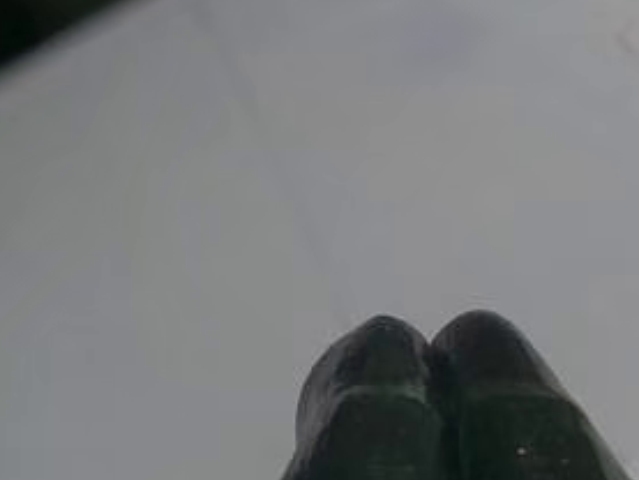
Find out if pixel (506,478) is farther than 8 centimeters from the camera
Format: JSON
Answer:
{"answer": false}
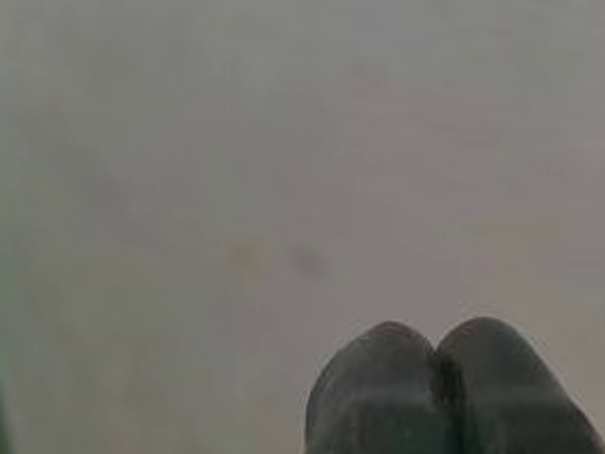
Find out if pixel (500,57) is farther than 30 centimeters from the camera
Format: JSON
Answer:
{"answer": true}
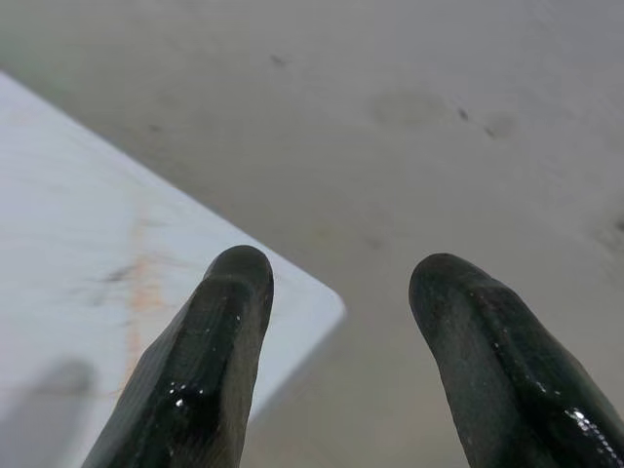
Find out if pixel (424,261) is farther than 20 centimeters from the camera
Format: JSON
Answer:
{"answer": false}
